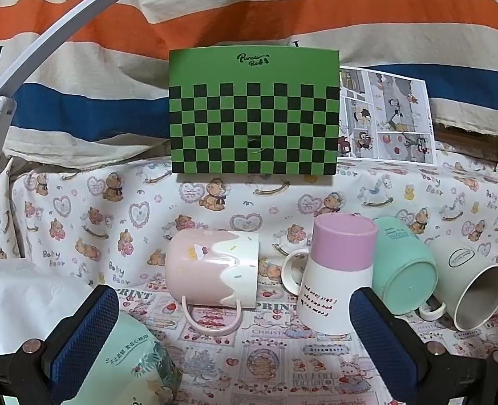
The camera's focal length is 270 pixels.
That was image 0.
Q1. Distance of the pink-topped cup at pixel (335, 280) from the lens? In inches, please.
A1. The depth is 9.1 inches.

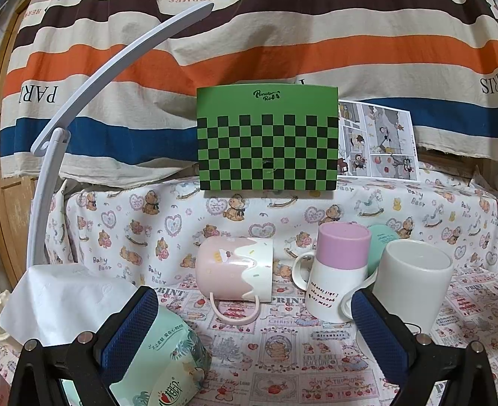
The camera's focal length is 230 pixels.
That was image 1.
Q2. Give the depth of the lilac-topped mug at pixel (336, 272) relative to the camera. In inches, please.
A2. Depth: 8.9 inches.

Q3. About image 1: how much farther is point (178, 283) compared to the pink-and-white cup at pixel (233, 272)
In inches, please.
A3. It's 2.8 inches deeper.

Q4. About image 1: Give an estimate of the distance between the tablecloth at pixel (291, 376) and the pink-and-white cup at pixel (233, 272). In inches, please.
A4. About 5.2 inches apart.

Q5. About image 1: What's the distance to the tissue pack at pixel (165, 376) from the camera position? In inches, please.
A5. About 5.2 inches.

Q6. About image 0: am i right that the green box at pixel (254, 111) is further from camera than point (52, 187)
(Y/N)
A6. N.

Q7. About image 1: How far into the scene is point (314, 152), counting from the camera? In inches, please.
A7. The depth is 10.5 inches.

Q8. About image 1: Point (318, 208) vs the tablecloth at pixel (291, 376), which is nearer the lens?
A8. That would be the tablecloth at pixel (291, 376).

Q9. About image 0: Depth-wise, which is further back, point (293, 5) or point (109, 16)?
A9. Point (293, 5), by depth.

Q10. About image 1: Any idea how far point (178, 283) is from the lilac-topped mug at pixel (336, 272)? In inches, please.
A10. Around 9.0 inches, point to point.

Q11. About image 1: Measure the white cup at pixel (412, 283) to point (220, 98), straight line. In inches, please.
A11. The distance is about 10.8 inches.

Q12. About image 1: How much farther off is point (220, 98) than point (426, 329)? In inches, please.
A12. 4.6 inches.

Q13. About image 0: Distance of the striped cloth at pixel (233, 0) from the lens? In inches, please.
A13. I'd say 11.1 inches.

